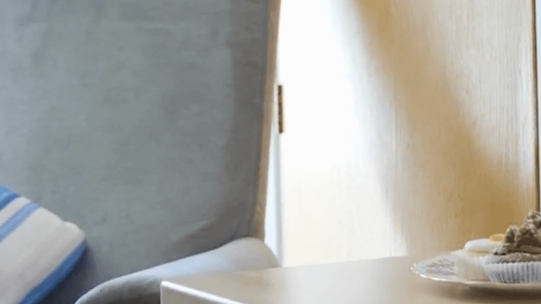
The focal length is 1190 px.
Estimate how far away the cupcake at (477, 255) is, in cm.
97.5
